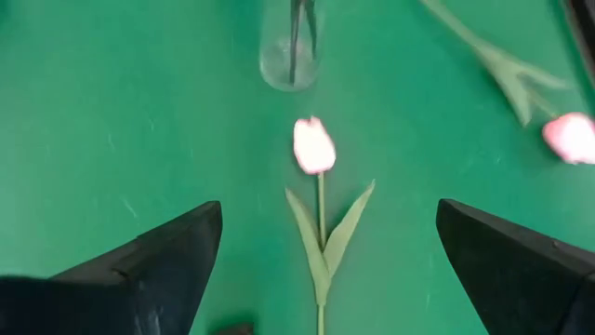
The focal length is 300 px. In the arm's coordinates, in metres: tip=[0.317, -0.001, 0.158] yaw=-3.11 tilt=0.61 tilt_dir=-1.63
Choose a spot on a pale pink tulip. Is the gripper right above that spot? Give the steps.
Pale pink tulip: pixel (314, 147)
Going straight down, the gripper lands at: (296, 232)
Error right in the image: about 0.014 m
Error up in the image: about 0.069 m
Image right, in the arm's axes = (cos(yaw), sin(yaw)) = (cos(-3.11), sin(-3.11)) = (-1.000, -0.032)
Image up, in the arm's axes = (-sin(yaw), cos(yaw)) = (0.032, -1.000)
Move = error right * image right + error up * image up = 0.014 * (-1.000, -0.032) + 0.069 * (0.032, -1.000) = (-0.012, -0.069) m
Target = tip + move = (0.317, -0.001) + (-0.012, -0.069) = (0.305, -0.070) m
Length of the move = sqrt((-0.012)^2 + (-0.069)^2) = 0.070 m
Lined up (within 0.02 m)? 0.070 >= 0.02, so no
